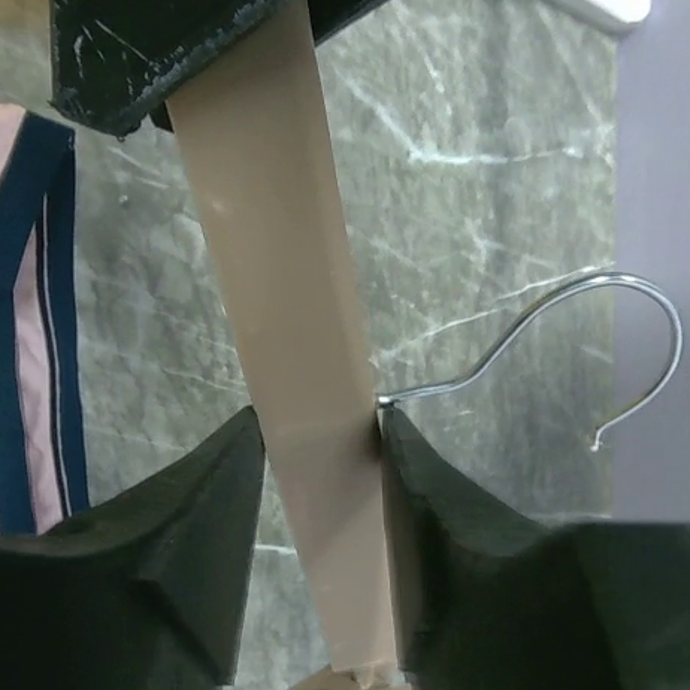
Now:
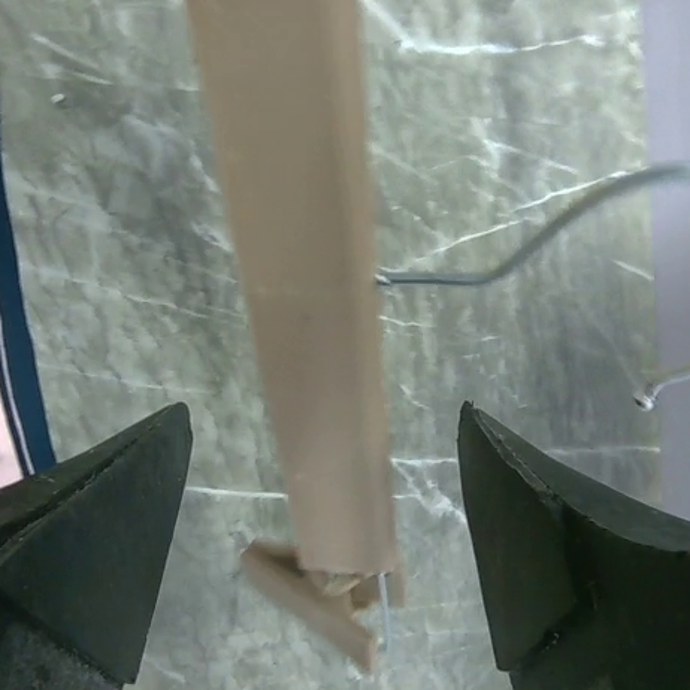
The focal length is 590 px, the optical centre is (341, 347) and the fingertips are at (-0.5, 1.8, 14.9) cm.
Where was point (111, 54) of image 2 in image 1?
[171, 162]
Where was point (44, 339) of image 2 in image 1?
[91, 404]
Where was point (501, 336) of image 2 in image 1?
[476, 411]
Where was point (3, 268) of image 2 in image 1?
[66, 344]
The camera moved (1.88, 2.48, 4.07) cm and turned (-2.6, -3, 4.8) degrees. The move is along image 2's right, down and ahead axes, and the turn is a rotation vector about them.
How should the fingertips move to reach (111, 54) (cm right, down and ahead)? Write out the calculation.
In image 1: (171, 162)
Lens distortion: small
Without the rotation = (171, 162) rotated by (2.6, 3, -4.8) degrees = (186, 149)
Shift in y = 149 − 54 = 95 px
Pixels from centre = 149 − 347 = -198 px
Depth = (focal length × move down − pixels from centre × move ahead) / shift = (590 × 2.48 − (-198) × 4.07) / 95 = (1463.2 − (-805.86)) / 95 = 2269.06 / 95 = 23.9 cm
Right of the camera ≈ -9.4 cm
Down from the camera ≈ -12.0 cm
From the fingertips = (right, down, depth) − fingertips = (-9.4, -12.0, 23.9) − (-0.5, 1.8, 14.9) = (-8.9, -13.8, 9.0) cm
Between the fingers? no
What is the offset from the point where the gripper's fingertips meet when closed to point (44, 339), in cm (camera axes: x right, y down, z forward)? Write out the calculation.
In image 1: (91, 404)
Lens distortion: small
Without the rotation = (91, 404) rotated by (2.6, 3, -4.8) degrees = (132, 395)
Shift in x = 132 − 44 = 88 px
Pixels from centre = 132 − 341 = -209 px
Depth = (focal length × move right − pixels from centre × move ahead) / shift = (590 × 1.88 − (-209) × 4.07) / 88 = (1109.2 − (-850.63)) / 88 = 1959.83 / 88 = 22.3 cm
Right of the camera = (x − centre x) × depth / focal length = (44 − 341) × 22.3 / 590 = -11.2 cm
Down from the camera = (y − centre y) × depth / focal length = (339 − 347) × 22.3 / 590 = -0.3 cm
From the fingertips = (right, down, depth) − fingertips = (-11.2, -0.3, 22.3) − (-0.5, 1.8, 14.9) = (-10.7, -2.1, 7.4) cm
Between the fingers? no
